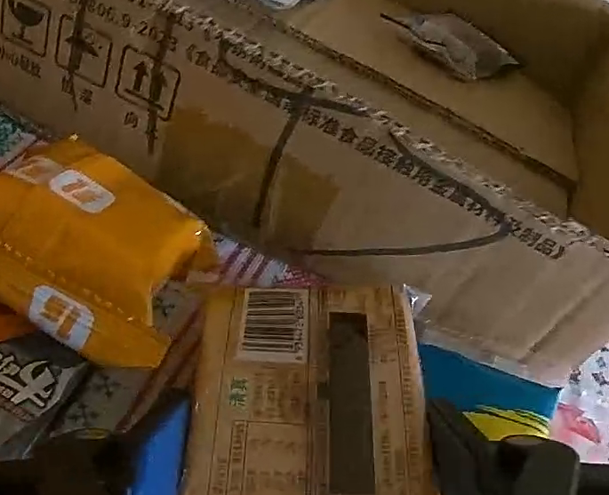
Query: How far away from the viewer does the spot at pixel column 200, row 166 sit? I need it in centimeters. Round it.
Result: 20
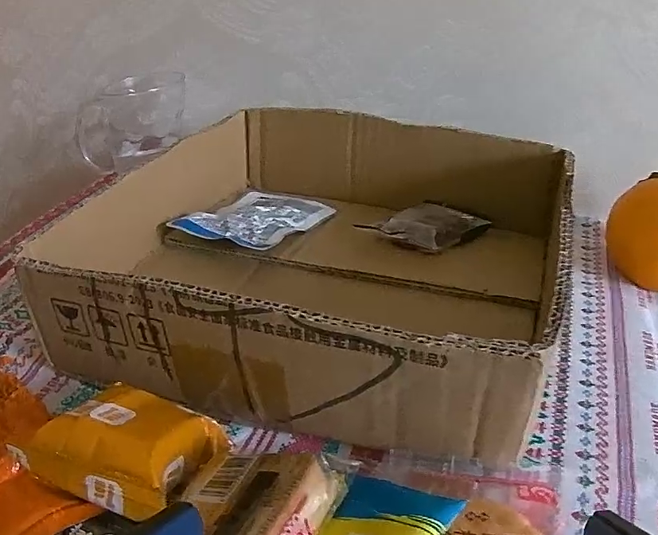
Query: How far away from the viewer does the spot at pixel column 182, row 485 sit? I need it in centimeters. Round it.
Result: 21
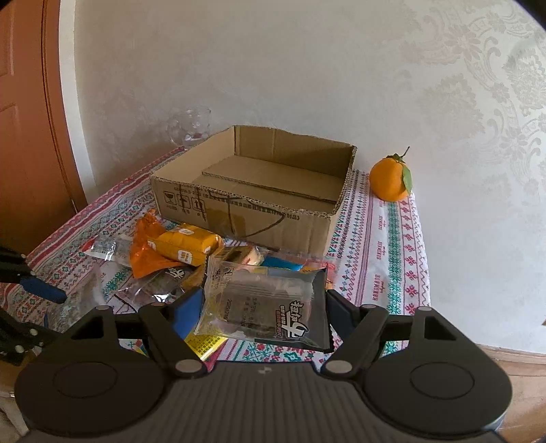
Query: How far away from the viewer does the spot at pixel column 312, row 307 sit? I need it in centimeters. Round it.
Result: 13
